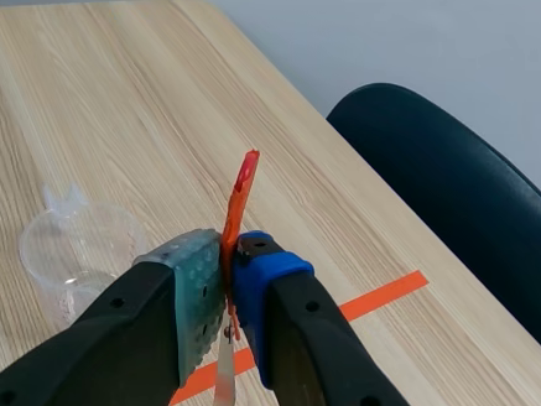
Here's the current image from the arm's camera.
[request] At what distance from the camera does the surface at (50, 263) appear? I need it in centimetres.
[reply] It's 44.5 centimetres away.
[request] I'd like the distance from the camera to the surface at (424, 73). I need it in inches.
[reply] About 38.2 inches.
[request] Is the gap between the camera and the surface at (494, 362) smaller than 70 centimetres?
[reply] yes
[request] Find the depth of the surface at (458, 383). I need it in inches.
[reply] It's roughly 17.9 inches from the lens.
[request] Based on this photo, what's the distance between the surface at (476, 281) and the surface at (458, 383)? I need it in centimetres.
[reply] My estimate is 14.1 centimetres.
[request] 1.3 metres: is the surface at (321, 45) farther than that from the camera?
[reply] no
